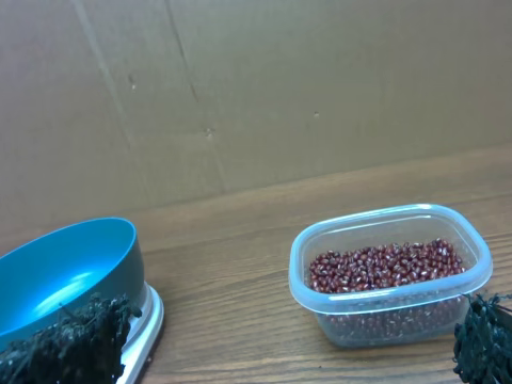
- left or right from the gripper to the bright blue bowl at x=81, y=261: left
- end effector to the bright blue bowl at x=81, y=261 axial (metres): 0.250
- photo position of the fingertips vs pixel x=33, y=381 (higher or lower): higher
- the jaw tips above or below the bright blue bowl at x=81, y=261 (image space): below
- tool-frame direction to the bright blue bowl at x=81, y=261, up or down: down
